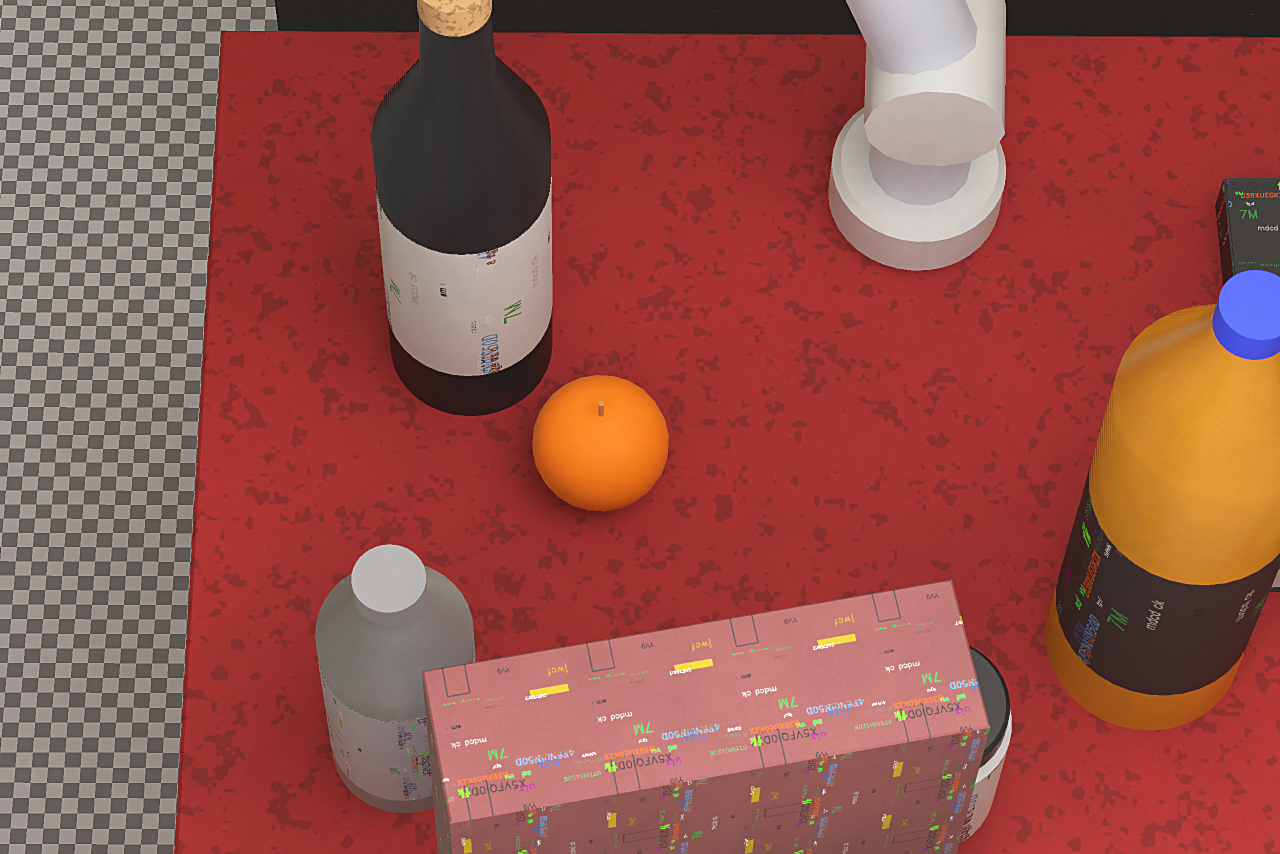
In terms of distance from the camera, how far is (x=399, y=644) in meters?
1.476

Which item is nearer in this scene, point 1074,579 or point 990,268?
point 1074,579

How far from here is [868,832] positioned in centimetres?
138.1

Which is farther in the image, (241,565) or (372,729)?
(241,565)

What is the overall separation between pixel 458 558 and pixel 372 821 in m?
0.132

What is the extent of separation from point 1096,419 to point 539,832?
18.91 inches

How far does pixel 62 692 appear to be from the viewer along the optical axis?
2.399 metres

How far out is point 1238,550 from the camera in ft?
4.790

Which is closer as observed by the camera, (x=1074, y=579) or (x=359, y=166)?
(x=1074, y=579)

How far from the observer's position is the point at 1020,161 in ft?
5.772

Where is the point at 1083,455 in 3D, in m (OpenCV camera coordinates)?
(0.205, 0.013, 1.687)

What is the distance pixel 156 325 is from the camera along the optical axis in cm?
252.6

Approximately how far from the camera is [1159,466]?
1420mm

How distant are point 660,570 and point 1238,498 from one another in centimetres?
33.0

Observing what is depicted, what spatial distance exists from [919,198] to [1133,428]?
0.302 meters

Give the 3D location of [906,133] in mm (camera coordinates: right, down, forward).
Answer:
(119, -131, 1632)

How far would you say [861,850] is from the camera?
4.585 feet

